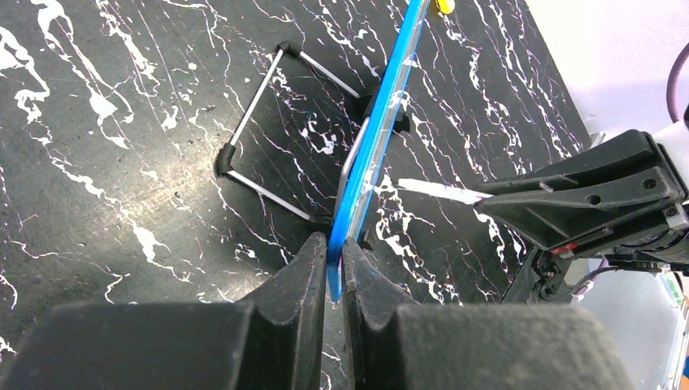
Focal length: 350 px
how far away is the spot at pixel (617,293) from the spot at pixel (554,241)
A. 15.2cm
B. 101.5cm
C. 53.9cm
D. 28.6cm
C. 53.9cm

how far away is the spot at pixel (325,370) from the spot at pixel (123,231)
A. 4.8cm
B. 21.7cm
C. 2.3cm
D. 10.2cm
B. 21.7cm

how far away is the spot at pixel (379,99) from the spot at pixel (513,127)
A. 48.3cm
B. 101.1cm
A. 48.3cm

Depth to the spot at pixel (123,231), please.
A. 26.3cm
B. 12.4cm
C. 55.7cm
A. 26.3cm

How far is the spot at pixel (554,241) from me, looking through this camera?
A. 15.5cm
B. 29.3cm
B. 29.3cm

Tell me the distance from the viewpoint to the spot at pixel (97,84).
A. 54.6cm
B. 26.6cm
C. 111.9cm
B. 26.6cm

